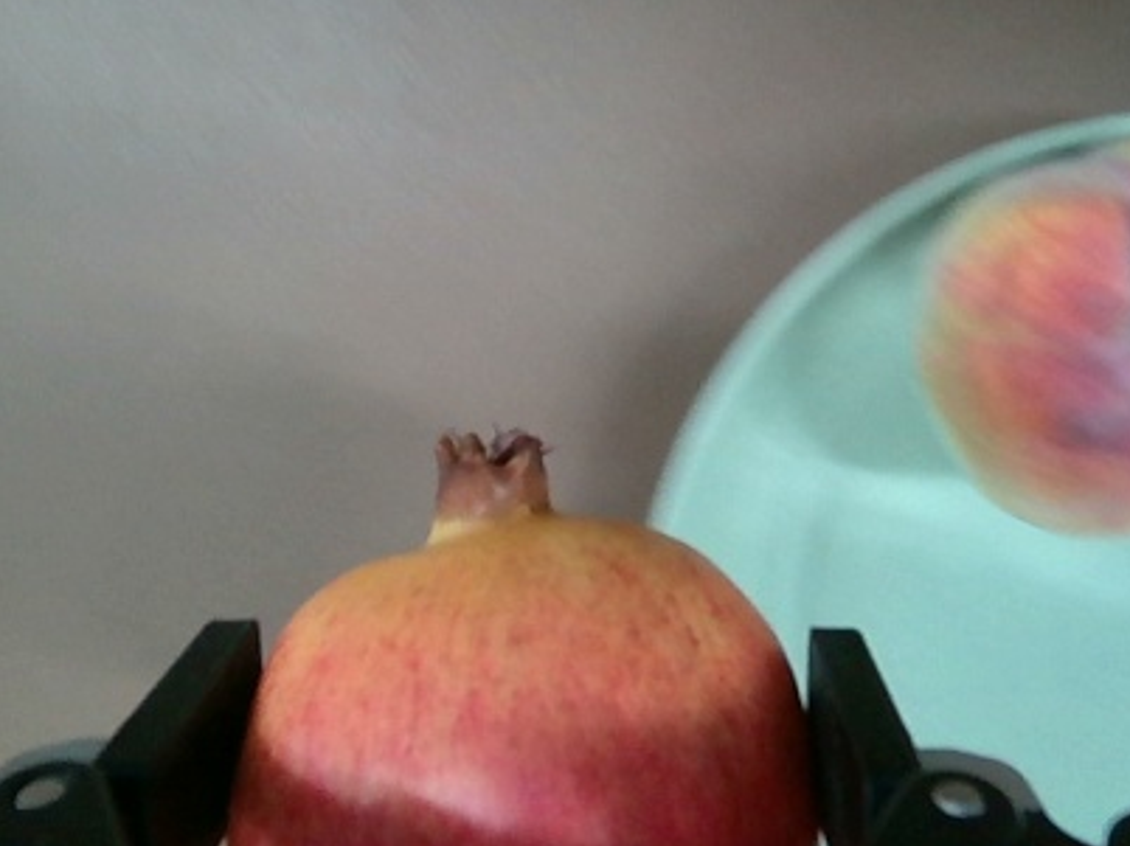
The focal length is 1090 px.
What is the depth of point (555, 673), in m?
0.12
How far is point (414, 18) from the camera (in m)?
0.26
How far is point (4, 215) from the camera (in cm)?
26.3
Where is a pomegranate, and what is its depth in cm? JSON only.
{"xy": [529, 726], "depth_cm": 11.2}
